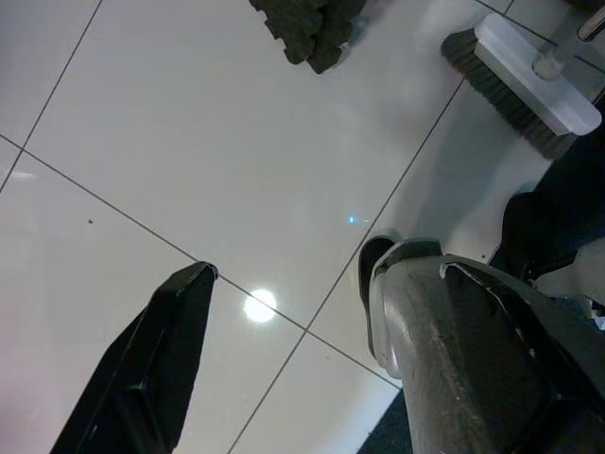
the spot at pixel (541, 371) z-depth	7 cm
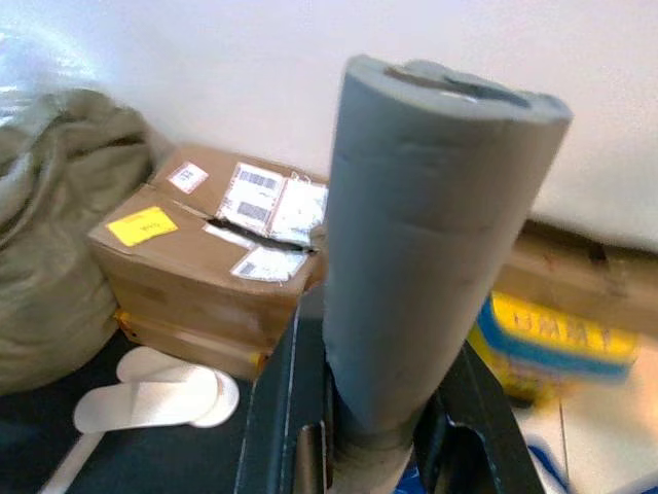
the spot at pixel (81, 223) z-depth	73 cm
